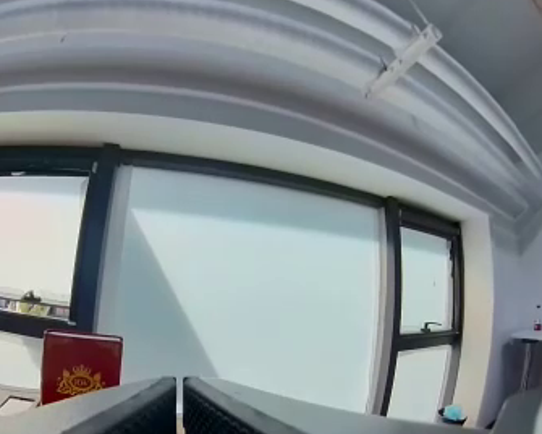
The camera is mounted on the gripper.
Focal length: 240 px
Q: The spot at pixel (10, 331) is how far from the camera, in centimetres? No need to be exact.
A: 58 centimetres
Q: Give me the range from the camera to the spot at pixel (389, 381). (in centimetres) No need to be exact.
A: 132 centimetres
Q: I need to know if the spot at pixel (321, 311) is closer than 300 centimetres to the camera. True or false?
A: True
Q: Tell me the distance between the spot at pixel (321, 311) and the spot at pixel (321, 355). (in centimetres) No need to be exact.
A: 24 centimetres
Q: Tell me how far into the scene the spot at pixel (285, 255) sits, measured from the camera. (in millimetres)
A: 1302 millimetres
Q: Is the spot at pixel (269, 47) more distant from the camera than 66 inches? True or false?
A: False
